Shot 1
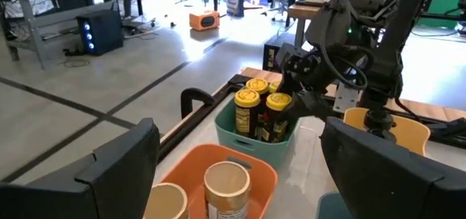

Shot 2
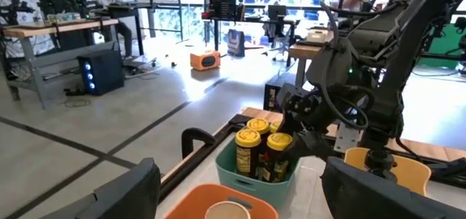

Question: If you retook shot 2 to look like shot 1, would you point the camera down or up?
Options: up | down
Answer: down

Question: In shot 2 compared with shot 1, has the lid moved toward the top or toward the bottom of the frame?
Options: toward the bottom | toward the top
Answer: toward the bottom

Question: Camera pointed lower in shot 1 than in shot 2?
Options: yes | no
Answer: yes

